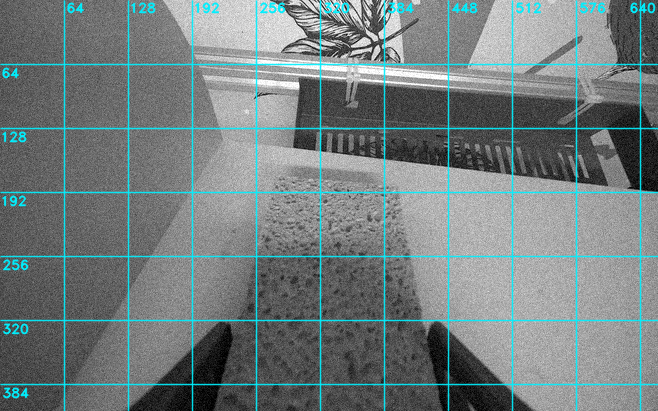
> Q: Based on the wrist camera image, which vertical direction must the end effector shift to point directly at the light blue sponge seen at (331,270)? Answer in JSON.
{"value": "up"}
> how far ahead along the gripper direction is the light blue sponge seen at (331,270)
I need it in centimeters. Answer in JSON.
{"value_cm": 1.6}
